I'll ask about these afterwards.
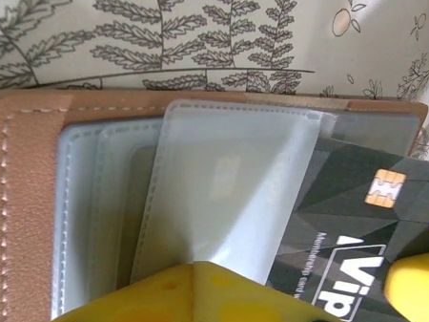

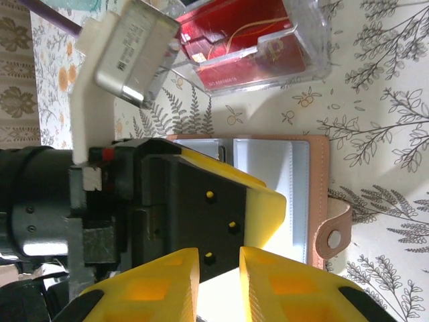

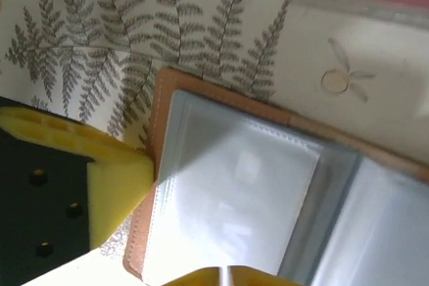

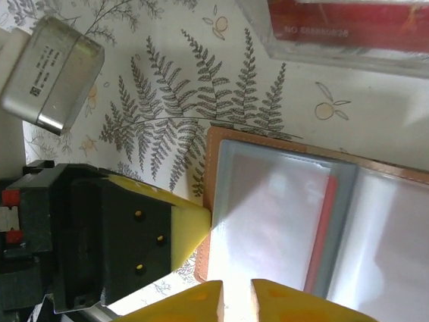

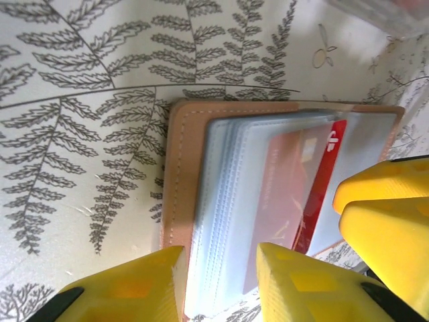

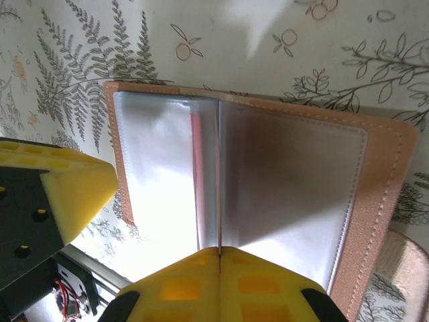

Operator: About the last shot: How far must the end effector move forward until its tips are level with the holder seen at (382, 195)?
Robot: about 1.1 centimetres
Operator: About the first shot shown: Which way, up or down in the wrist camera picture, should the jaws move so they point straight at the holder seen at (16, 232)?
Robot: up
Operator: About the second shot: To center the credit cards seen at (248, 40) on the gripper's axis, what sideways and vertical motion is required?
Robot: 2.0 centimetres to the right; 7.1 centimetres up
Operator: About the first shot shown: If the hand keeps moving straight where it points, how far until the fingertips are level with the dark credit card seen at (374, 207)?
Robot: about 2.6 centimetres
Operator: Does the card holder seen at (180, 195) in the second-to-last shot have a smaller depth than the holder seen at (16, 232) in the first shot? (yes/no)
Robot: no
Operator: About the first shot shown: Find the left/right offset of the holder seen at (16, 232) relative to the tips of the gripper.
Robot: 3.3 centimetres to the left
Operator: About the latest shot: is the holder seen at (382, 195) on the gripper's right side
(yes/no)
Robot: yes
